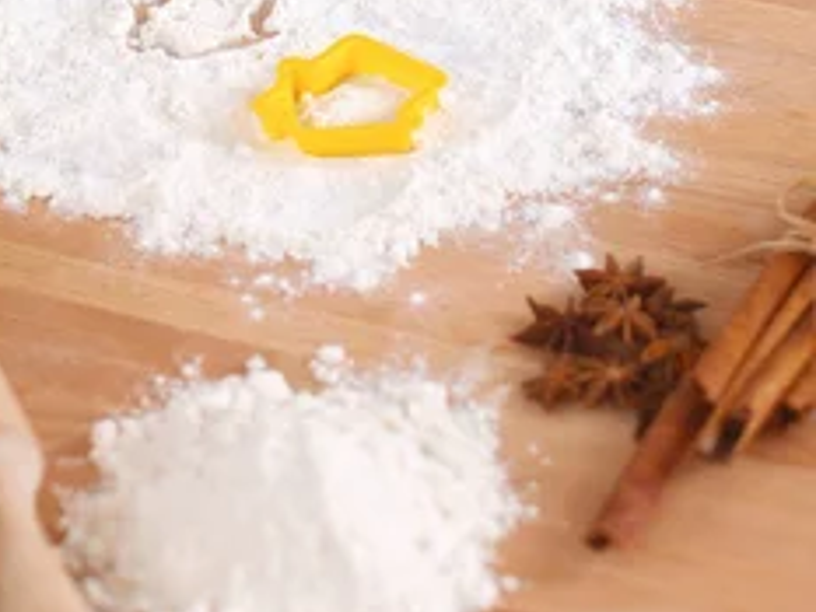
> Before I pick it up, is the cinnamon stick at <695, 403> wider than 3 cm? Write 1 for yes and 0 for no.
0
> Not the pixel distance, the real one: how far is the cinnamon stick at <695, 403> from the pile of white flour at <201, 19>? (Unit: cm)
Roughly 28 cm
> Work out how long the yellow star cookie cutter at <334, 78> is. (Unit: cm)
Roughly 7 cm
